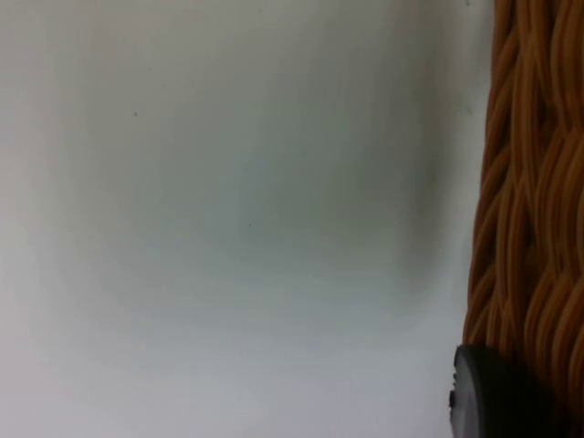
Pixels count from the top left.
The depth of the point at (118, 122) is 26 centimetres.
Taking depth into account, the point at (49, 127) and the point at (248, 103) are 9 centimetres apart.
The point at (463, 48) is at a depth of 34 centimetres.
